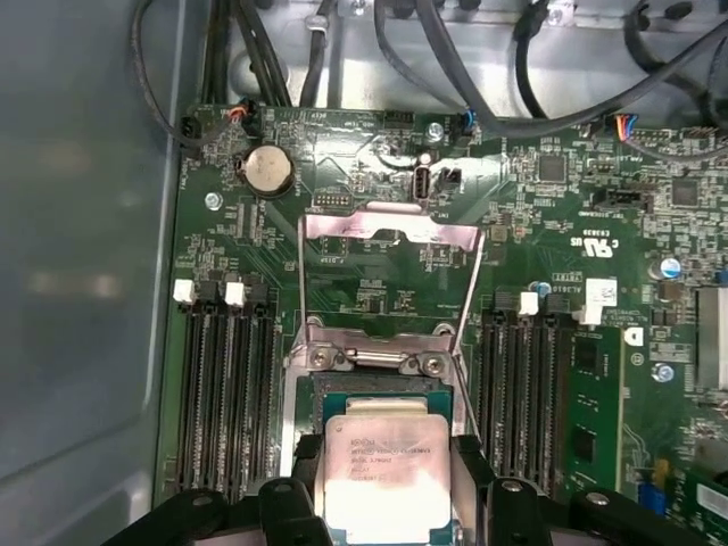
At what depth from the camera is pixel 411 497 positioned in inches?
6.09

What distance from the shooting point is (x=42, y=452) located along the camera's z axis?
12.5 cm

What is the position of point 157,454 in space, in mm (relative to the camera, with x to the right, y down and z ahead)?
(-86, 74, 188)

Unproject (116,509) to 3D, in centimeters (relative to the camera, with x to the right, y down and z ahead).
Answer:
(-9.2, 8.7, 16.7)

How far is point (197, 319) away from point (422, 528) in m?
0.118

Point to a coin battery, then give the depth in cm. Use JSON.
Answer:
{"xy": [267, 170], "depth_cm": 19.1}

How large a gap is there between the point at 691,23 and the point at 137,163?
25.9 centimetres

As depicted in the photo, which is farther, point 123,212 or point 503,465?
point 503,465

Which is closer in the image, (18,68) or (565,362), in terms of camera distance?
(18,68)

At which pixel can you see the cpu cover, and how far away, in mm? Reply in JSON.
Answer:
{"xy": [393, 225], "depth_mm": 147}

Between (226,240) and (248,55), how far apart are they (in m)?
0.091

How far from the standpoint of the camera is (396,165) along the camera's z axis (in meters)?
0.196

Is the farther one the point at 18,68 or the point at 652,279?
the point at 652,279

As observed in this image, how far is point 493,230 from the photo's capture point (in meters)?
0.191

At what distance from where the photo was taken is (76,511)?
14.3cm

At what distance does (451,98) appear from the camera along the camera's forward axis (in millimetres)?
212

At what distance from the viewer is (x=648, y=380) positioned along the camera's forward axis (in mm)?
188

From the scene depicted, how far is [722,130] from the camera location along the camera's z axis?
189mm

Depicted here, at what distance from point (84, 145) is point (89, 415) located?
0.086 m
